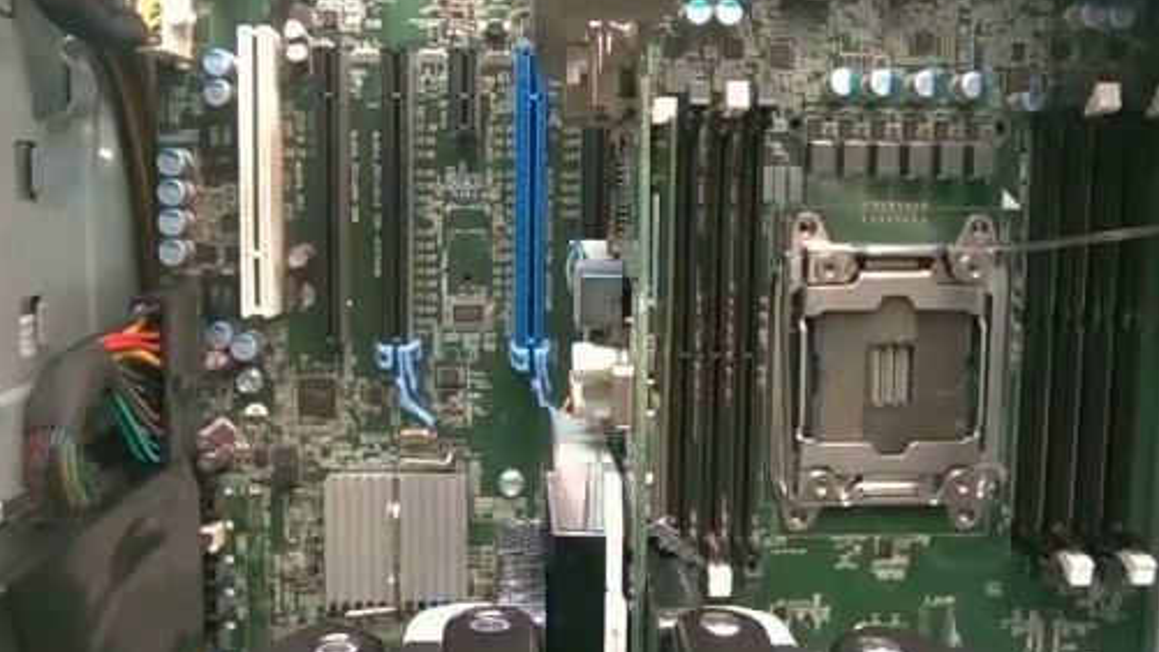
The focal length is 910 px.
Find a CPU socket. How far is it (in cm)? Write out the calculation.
Location: (889, 396)
Edge pixels: (887, 246), (887, 505)
Size in pixels = 505 − 246 = 259 px
True size ≈ 8.3 cm
Distance = focal length × true size ÷ size in pixels = 910 × 8.3 ÷ 259 = 29.2 cm
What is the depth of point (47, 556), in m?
0.19
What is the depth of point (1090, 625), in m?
0.30
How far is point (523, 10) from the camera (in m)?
0.28
